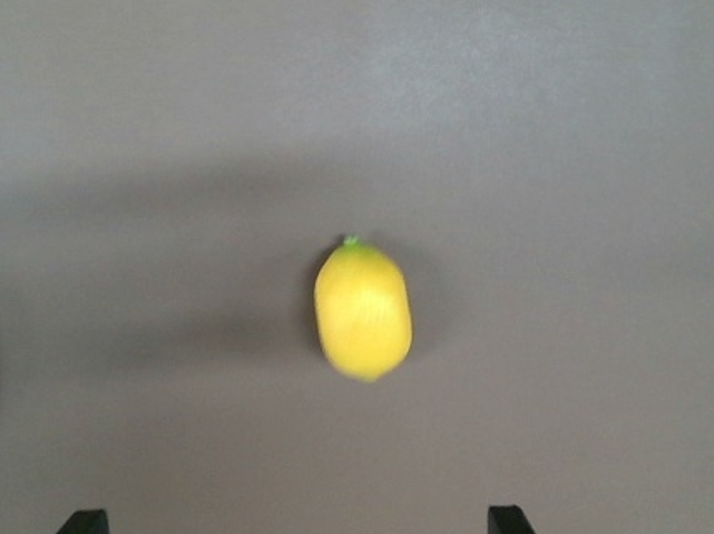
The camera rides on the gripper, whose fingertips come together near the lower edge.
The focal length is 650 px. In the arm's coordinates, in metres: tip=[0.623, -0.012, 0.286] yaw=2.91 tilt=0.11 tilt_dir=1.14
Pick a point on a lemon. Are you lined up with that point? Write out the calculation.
Lemon: pixel (364, 312)
Going straight down, the gripper lands at: (329, 291)
Offset right in the picture ~ 0.022 m
Offset up in the picture ~ -0.012 m
Picture right, in the arm's axes = (cos(yaw), sin(yaw)) = (cos(2.91), sin(2.91)) = (-0.973, 0.230)
Picture up, in the arm's axes = (-sin(yaw), cos(yaw)) = (-0.230, -0.973)
Move = offset right * picture right + offset up * picture up = 0.022 * (-0.973, 0.230) + (-0.012) * (-0.230, -0.973) = (-0.019, 0.017) m
Goal = tip + move = (0.623, -0.012) + (-0.019, 0.017) = (0.604, 0.005) m
Length of the move = sqrt((-0.019)**2 + 0.017**2) = 0.025 m
Lined up (within 0.02 m)? 0.025 >= 0.02, so no
